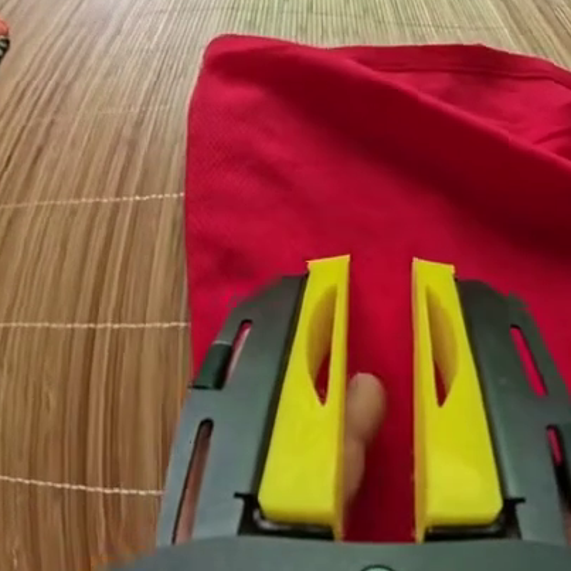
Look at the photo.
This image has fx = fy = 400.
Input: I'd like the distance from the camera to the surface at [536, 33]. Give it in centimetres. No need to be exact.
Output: roughly 38 centimetres
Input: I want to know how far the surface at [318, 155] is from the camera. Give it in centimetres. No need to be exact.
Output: roughly 27 centimetres
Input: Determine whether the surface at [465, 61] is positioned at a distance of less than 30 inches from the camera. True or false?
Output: true
